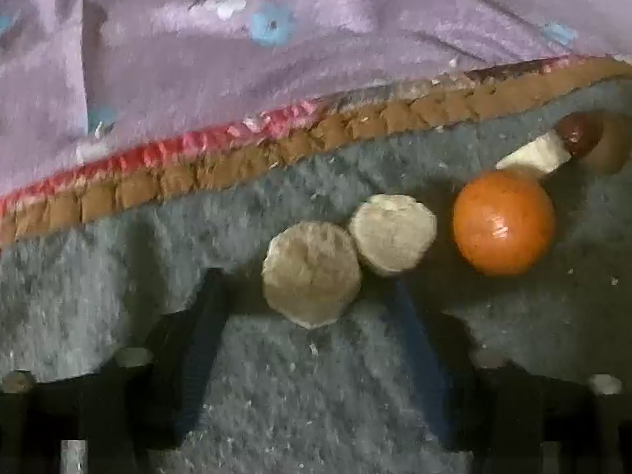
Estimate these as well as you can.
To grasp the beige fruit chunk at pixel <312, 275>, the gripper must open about 0.028m.
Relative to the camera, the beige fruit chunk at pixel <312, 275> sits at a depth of 0.113m.
